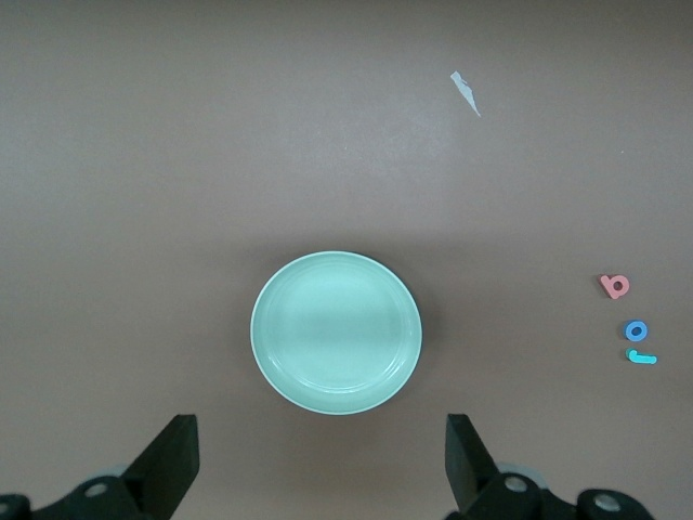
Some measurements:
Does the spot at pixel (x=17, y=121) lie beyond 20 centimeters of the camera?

yes

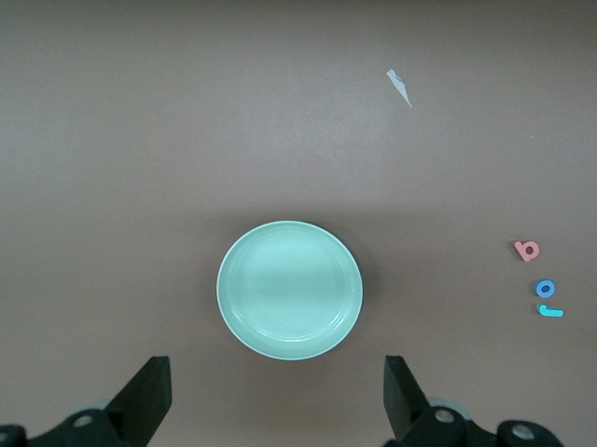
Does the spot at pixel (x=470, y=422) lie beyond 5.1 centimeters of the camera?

yes

